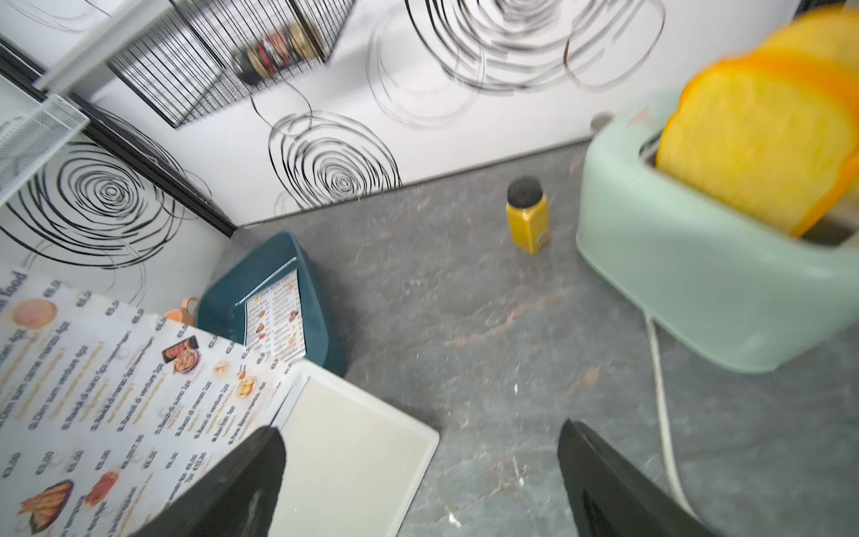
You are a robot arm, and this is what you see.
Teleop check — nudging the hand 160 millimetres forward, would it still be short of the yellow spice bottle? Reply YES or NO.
YES
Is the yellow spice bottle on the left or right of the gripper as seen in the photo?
right
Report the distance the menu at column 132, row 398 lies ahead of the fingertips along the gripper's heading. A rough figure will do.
86 millimetres
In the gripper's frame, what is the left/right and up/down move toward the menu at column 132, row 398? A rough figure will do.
left: 204 millimetres, down: 83 millimetres
